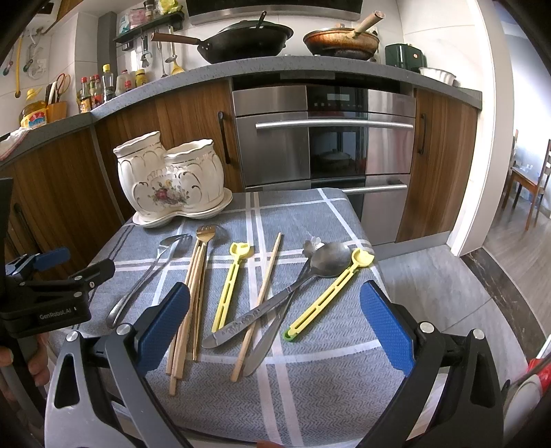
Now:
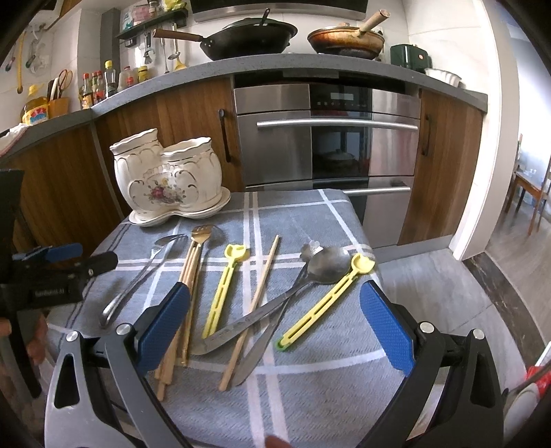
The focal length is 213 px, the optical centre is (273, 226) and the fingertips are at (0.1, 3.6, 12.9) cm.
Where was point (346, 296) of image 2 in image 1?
[347, 288]
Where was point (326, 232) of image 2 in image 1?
[327, 229]
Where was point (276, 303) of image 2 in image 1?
[281, 296]
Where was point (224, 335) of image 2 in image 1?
[233, 328]
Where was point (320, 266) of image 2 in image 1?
[322, 261]
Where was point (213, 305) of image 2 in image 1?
[221, 300]
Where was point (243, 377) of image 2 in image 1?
[253, 368]
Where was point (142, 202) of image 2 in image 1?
[145, 203]
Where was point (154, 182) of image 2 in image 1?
[157, 183]
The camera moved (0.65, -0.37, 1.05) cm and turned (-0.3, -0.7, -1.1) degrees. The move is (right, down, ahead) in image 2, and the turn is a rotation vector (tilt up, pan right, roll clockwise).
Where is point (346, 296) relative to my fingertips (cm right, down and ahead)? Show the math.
Match in image 1: (347, 288)
Lens distortion: small
Corrected for the turn = (347, 288) rotated by (0.3, 0.7, 1.1) degrees = (349, 288)
Disparity in y = 288 - 296 = -8 px, too small to triangulate
Depth by eye ~ 18.5 cm
Right of the camera ~ 6.9 cm
Down from the camera ~ 6.6 cm
Offset = (right, down, depth) - fingertips = (6.9, 6.6, 18.5) - (0.1, 3.6, 12.9) = (6.8, 3.0, 5.6) cm
Between the fingers? no
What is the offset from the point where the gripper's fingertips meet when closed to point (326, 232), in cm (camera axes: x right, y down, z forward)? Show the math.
Match in image 1: (327, 229)
Lens distortion: small
Corrected for the turn = (327, 229) rotated by (0.3, 0.7, 1.1) degrees = (330, 229)
Disparity in x = 330 - 326 = 4 px, too small to triangulate
Depth by eye ~ 27.1 cm
Right of the camera ~ 7.0 cm
Down from the camera ~ 0.8 cm
Offset = (right, down, depth) - fingertips = (7.0, 0.8, 27.1) - (0.1, 3.6, 12.9) = (6.9, -2.8, 14.2) cm
Between the fingers? no
